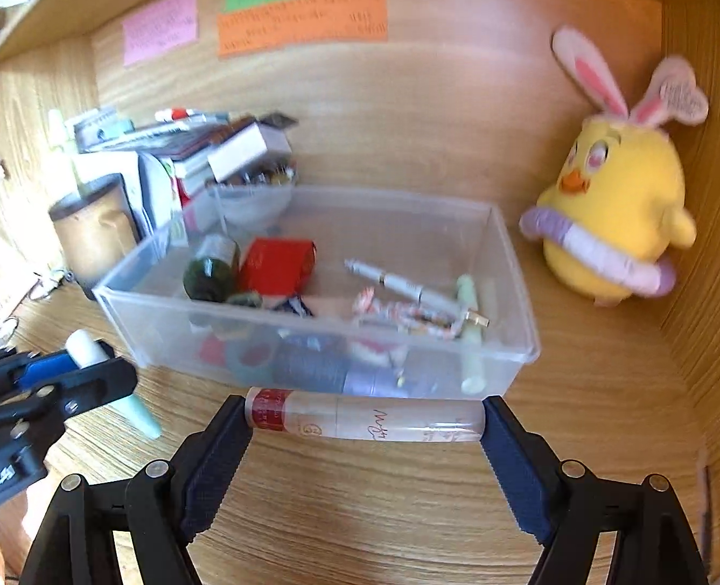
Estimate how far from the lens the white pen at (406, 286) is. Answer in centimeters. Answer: 24.4 centimeters.
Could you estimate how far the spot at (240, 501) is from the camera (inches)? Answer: 5.7 inches.
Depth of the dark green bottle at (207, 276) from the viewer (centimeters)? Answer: 22.0 centimeters.
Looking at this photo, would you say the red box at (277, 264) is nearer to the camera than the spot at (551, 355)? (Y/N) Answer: N.
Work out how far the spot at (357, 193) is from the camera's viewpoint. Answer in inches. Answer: 10.4 inches.
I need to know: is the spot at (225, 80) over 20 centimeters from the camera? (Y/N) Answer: Y.
